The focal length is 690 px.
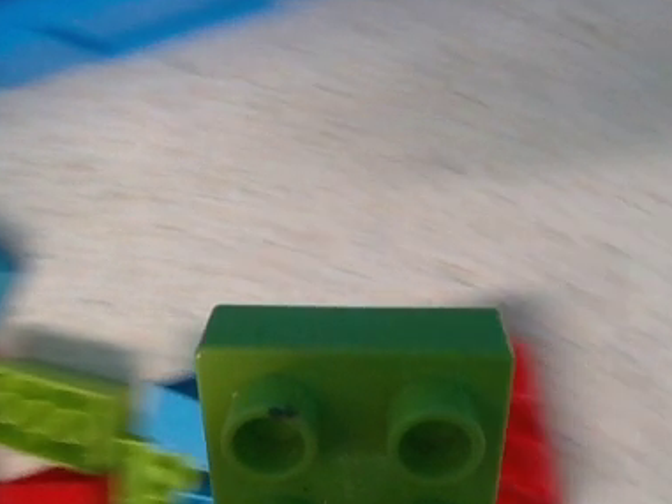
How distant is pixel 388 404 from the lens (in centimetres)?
6.9

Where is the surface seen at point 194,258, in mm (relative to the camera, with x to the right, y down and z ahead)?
(-54, 3, 266)

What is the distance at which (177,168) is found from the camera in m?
0.27

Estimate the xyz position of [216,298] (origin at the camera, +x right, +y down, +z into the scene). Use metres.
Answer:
(-0.045, 0.018, 0.262)

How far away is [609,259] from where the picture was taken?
217mm

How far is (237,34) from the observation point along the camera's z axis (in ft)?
0.86

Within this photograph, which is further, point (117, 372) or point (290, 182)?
point (117, 372)

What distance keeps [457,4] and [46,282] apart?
19.3 centimetres

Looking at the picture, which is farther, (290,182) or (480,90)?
(290,182)

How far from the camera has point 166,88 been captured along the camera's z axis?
27.2 centimetres

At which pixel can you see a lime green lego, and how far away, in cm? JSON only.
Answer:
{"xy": [357, 457], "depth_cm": 7.2}

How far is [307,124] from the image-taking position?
25.2cm

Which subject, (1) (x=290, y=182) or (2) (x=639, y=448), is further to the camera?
(1) (x=290, y=182)

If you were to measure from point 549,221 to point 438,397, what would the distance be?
17.0 cm

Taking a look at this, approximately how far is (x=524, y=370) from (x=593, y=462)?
0.04 m

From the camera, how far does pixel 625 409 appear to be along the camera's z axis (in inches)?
8.40

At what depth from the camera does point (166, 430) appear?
232 mm

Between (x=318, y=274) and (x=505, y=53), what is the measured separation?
0.317 ft
